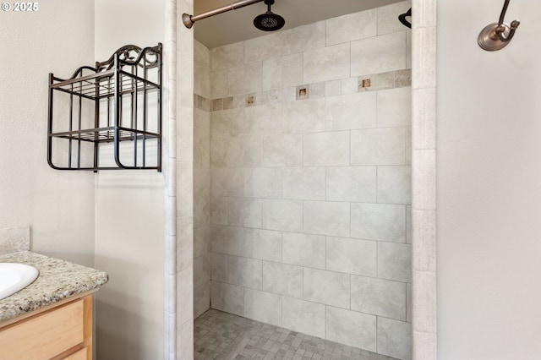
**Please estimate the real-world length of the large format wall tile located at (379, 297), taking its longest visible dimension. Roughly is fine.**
1 foot

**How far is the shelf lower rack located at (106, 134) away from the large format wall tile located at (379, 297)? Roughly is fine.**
6 feet

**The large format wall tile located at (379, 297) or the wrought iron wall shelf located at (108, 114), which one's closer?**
the wrought iron wall shelf

